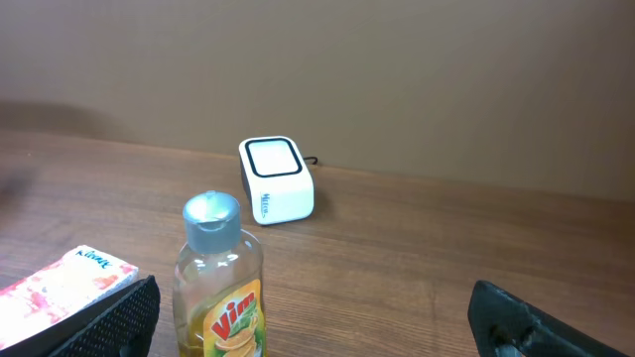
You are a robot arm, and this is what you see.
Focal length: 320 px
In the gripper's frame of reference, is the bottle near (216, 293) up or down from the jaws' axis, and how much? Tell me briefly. Shift 2.7 in down.
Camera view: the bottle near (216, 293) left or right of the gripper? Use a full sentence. To center on the bottle near (216, 293), the arm must translate left.
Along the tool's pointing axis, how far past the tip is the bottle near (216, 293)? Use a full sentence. Moving straight along its axis, the tool tip reaches the level of the bottle near (216, 293) after 2.8 in.
